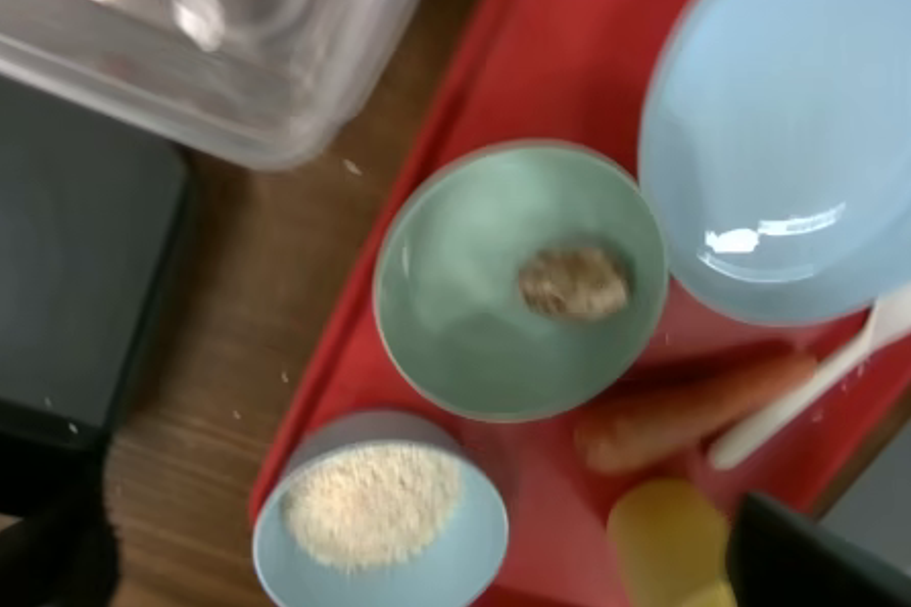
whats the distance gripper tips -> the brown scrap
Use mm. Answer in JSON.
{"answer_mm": 202}
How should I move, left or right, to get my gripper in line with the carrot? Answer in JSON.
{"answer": "right"}
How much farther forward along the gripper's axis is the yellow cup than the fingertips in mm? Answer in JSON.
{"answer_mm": 154}
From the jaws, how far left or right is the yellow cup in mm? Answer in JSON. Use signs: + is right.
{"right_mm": 123}
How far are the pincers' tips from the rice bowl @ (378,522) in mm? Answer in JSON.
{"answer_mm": 265}
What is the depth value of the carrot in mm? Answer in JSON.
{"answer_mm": 324}
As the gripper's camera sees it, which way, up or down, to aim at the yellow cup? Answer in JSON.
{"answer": "down"}
